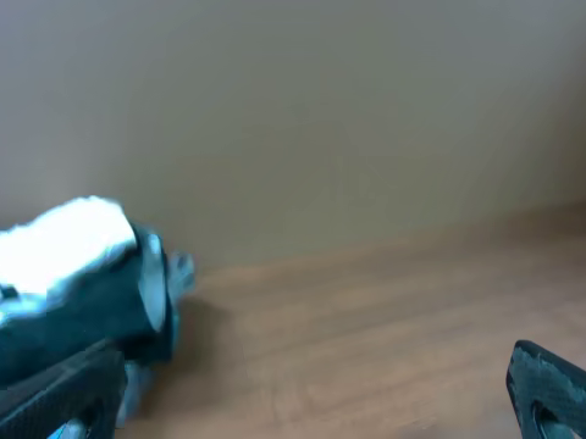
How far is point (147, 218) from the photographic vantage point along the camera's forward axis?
59.9 centimetres

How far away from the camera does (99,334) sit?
13.44 inches

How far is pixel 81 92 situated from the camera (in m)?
0.520

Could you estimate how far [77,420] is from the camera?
8.4cm

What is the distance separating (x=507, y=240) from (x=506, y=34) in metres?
0.360

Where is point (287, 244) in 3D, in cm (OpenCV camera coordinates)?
(-0.8, 4.3, 67.9)

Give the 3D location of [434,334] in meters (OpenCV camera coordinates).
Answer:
(0.174, 0.142, 0.475)

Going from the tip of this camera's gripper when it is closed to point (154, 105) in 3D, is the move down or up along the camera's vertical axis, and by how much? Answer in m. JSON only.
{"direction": "up", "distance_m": 0.188}

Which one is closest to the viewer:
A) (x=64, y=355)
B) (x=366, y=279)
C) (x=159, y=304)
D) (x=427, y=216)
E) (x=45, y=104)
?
(x=64, y=355)

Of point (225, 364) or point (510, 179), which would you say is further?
point (510, 179)

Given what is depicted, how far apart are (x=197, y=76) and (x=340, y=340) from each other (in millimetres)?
397

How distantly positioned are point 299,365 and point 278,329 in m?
0.071

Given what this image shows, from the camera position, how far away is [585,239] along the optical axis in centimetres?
68.0

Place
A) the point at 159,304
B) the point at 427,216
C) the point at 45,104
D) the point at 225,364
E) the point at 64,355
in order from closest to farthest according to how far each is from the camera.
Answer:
the point at 64,355 < the point at 159,304 < the point at 225,364 < the point at 45,104 < the point at 427,216

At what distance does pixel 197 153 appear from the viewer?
1.921 feet

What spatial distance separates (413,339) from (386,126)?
352mm

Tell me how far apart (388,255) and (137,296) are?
0.439 metres

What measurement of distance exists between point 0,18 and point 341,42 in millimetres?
421

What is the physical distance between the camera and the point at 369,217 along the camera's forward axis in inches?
27.79

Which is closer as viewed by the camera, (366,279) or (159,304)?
(159,304)

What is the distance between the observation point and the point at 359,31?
584 millimetres

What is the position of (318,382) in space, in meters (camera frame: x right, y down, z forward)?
(0.027, 0.173, 0.419)

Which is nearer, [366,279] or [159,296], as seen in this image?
[159,296]

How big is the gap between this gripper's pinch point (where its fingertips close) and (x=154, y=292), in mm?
333

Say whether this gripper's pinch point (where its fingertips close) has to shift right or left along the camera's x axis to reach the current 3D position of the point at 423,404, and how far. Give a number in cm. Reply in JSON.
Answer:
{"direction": "right", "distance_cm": 12.2}

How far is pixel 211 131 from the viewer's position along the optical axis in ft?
1.901

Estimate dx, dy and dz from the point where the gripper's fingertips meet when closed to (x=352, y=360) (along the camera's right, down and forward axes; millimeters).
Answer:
(62, 126, 351)
